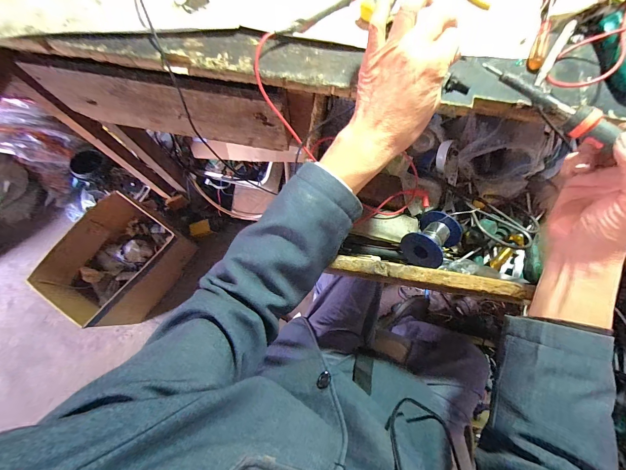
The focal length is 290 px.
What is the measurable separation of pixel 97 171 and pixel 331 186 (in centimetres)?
110.4

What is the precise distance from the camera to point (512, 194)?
457 mm

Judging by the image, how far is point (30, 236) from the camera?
3.606ft

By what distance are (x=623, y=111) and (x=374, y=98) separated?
0.952 ft

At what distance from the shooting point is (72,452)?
0.537 feet

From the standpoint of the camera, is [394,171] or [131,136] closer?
[394,171]

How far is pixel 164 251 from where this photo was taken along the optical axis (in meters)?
0.873

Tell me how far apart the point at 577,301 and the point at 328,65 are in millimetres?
365

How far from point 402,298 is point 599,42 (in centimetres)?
85.9

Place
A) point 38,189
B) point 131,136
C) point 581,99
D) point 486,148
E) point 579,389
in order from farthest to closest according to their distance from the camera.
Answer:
point 38,189 > point 131,136 > point 486,148 > point 581,99 > point 579,389

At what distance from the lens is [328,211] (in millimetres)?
301

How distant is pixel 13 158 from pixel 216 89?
983mm

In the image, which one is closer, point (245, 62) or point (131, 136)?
point (245, 62)

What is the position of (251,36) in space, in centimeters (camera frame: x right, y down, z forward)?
(-7.4, -23.8, 34.4)

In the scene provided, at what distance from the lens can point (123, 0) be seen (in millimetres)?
350

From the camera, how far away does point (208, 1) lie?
357mm

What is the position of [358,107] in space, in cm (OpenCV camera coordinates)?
(4.8, -13.4, 30.0)

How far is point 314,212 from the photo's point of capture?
299 millimetres

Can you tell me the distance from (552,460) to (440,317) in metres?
0.735

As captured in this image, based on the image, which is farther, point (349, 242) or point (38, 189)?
point (38, 189)

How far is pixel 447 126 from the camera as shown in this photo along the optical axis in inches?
18.58

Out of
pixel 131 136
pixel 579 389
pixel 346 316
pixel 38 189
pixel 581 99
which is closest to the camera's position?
pixel 579 389

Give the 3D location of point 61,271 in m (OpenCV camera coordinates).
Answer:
(-0.758, 0.111, 0.865)
